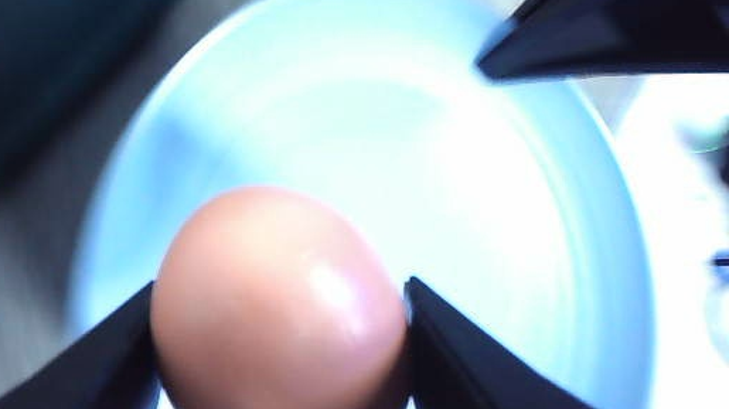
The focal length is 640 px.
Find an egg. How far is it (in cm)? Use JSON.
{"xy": [279, 326], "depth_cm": 9.0}
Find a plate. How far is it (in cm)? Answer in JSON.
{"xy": [462, 156], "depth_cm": 23.2}
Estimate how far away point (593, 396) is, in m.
0.221
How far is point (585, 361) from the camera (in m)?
0.224
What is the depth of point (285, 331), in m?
0.090
